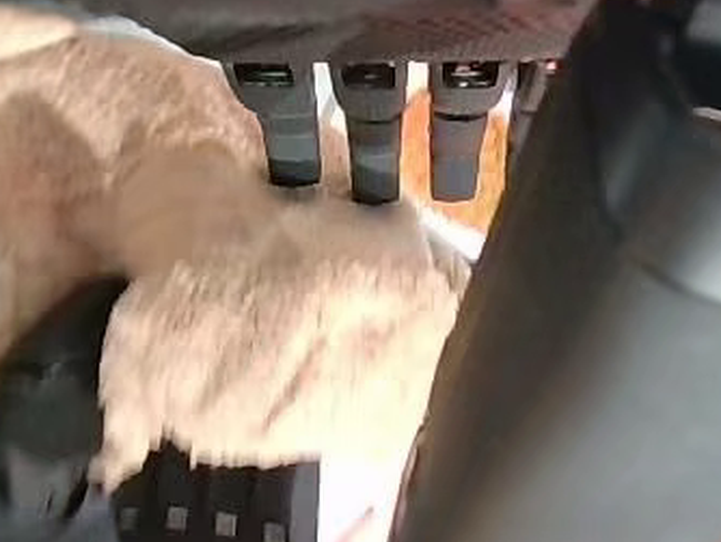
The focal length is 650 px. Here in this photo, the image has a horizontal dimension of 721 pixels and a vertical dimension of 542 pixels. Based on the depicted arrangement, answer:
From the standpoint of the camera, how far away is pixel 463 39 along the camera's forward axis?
79 millimetres

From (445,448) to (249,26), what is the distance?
56mm

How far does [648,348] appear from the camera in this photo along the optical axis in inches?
2.22

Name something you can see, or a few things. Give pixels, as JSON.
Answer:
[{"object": "cloth", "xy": [193, 348]}]

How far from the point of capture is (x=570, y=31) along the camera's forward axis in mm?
73

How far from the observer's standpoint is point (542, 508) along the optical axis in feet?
0.23

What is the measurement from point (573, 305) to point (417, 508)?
1.58 inches

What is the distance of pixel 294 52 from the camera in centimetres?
9.1

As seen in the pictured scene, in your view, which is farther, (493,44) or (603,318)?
(493,44)

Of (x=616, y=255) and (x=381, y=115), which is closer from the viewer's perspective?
(x=616, y=255)

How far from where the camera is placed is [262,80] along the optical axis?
130mm

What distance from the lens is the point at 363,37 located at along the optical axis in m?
0.08

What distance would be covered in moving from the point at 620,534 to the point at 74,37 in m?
0.17

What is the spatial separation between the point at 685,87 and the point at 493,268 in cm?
2.6

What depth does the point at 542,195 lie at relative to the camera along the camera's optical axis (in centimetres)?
6.1

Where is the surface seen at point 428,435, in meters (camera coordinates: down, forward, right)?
(0.021, 0.085, 0.009)

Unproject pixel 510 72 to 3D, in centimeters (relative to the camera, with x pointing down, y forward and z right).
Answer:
(-4.0, 12.8, 3.0)

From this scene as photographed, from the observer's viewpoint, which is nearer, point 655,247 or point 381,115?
point 655,247
